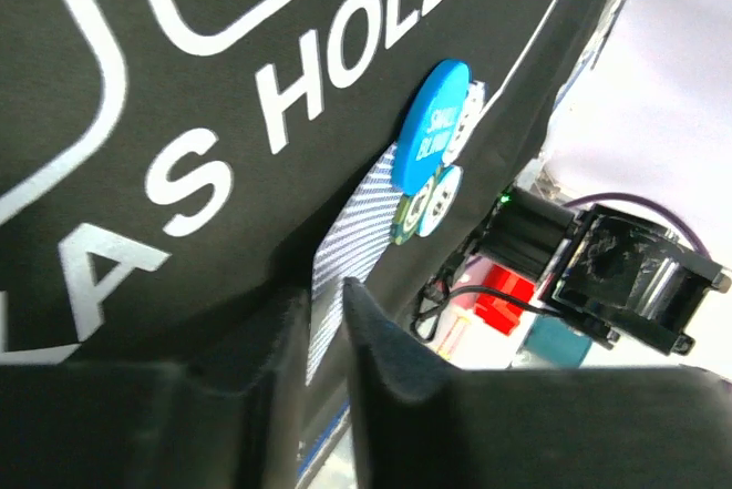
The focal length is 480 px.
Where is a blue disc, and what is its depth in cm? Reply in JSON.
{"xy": [431, 120], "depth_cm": 16.0}
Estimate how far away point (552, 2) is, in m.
0.252
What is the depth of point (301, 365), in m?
0.122
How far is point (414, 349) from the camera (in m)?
0.088
